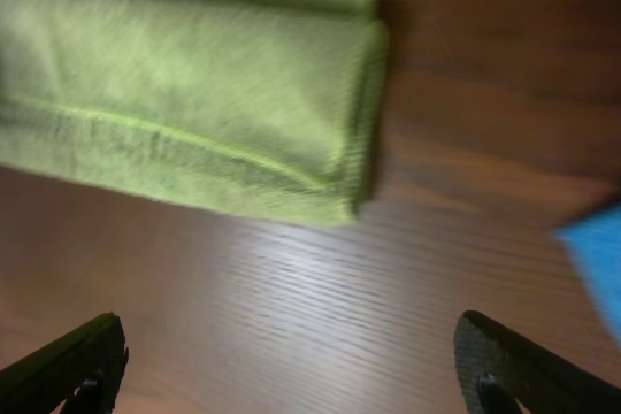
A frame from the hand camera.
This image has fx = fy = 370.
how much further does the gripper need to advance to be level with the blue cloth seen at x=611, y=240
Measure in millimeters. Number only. 40
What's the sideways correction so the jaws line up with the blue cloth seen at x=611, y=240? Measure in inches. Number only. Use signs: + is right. +4.4
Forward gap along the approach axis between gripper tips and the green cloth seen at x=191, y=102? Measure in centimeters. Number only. 10.5
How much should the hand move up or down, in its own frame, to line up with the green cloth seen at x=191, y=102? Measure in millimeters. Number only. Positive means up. +43
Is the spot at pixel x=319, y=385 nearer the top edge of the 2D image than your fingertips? No
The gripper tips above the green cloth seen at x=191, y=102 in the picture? No
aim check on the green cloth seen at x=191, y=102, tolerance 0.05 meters No
